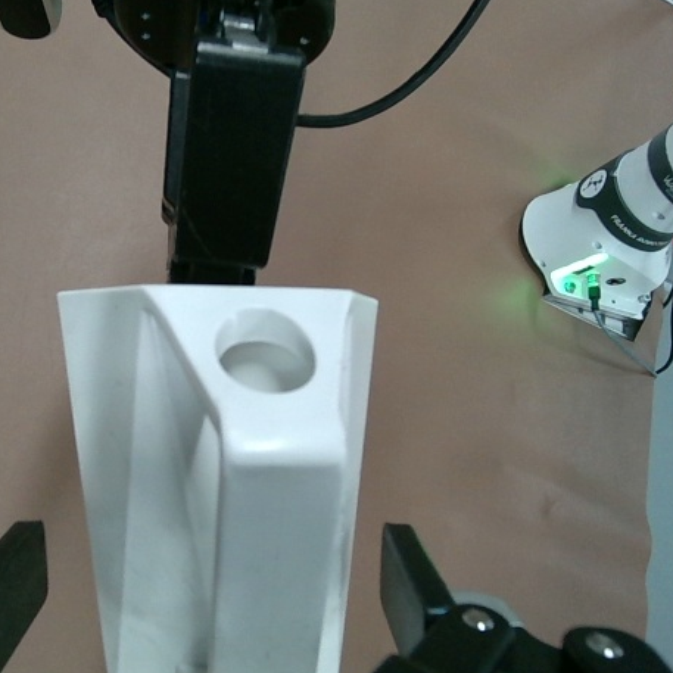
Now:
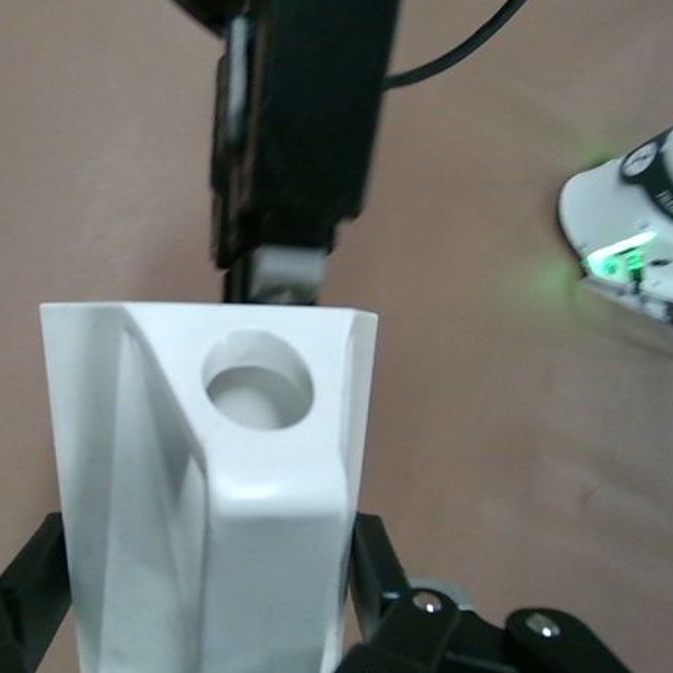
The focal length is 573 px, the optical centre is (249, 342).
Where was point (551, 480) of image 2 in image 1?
[515, 491]
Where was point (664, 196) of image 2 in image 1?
[616, 219]
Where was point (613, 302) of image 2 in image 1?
[574, 319]
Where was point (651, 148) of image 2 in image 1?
[603, 173]
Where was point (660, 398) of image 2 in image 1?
[619, 411]
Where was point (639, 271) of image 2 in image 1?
[597, 289]
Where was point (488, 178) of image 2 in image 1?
[453, 200]
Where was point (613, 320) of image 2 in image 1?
[574, 336]
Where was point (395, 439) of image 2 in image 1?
[363, 452]
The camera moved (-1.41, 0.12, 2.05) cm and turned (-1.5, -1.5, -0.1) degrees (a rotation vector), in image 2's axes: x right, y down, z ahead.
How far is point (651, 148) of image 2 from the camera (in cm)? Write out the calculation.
Match in image 1: (603, 173)
Lens distortion: small
Corrected for the turn = (603, 173) rotated by (1.5, 1.5, 0.1) degrees = (627, 154)
Disparity in x = 627 - 651 = -24 px
Pixels from centre = 627 - 249 = 378 px
Depth = (focal length * move right - pixels from centre * move ahead) / disparity = (573 * (-1.41) - 378 * 2.05) / (-24) = (-807.93 - 774.9) / (-24) = -1582.83 / (-24) = 66.0 cm
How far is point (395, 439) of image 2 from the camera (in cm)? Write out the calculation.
Match in image 1: (363, 452)
Lens distortion: small
Corrected for the turn = (363, 452) rotated by (1.5, 1.5, 0.1) degrees = (378, 437)
Disparity in x = 378 - 395 = -17 px
Pixels from centre = 378 - 249 = 129 px
Depth = (focal length * move right - pixels from centre * move ahead) / disparity = (573 * (-1.41) - 129 * 2.05) / (-17) = (-807.93 - 264.45) / (-17) = -1072.38 / (-17) = 63.1 cm
